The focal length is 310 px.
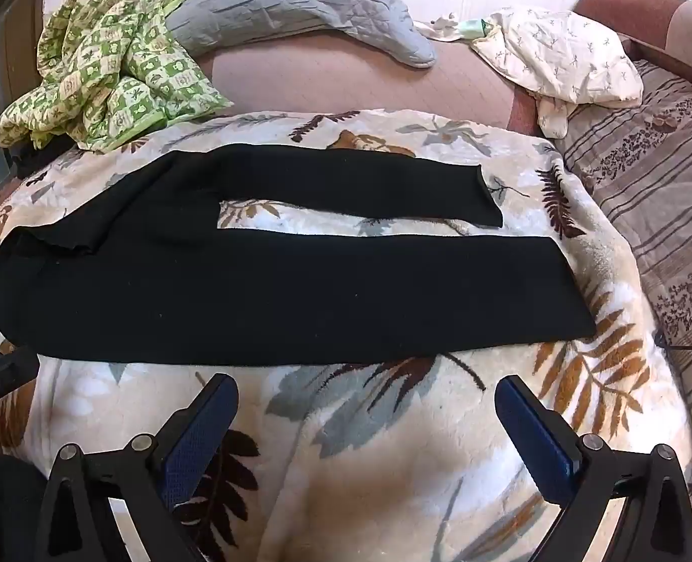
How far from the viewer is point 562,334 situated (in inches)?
7.34

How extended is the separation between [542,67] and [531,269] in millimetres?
490

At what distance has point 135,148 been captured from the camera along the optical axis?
1.306ft

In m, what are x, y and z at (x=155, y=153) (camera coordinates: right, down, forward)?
(-0.304, -0.202, 0.393)

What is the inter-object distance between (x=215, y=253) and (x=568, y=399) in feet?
0.925

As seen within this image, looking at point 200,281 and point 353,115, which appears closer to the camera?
point 200,281

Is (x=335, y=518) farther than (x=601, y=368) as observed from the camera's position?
No

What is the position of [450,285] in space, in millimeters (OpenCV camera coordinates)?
(77, 3, 219)

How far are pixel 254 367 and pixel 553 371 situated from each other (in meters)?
0.202

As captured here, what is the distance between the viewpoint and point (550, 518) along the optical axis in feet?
0.362

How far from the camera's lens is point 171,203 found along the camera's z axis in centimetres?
27.2

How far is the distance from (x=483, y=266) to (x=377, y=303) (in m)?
0.094

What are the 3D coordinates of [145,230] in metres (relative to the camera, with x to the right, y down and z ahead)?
(-0.192, -0.049, 0.248)

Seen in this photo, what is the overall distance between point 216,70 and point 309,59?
0.663ft

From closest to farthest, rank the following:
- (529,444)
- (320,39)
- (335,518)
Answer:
(529,444), (335,518), (320,39)

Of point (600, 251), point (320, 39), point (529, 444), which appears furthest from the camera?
point (320, 39)

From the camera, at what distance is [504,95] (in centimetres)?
48.1

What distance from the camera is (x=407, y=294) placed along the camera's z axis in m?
0.216

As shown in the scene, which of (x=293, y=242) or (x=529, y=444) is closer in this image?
(x=529, y=444)

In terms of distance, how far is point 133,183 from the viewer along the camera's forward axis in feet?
0.877

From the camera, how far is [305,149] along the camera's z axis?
1.084 ft

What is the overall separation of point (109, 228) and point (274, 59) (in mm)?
459

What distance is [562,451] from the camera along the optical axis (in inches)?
2.25
